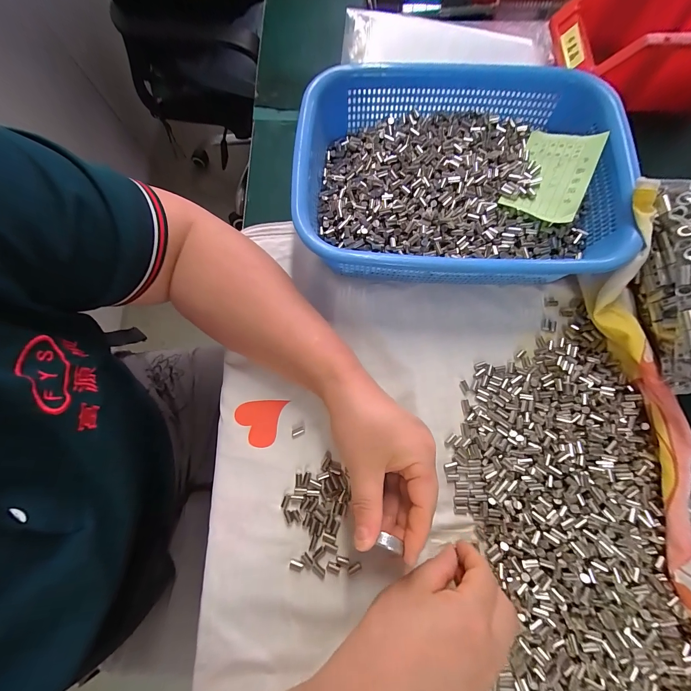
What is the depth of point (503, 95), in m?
0.264
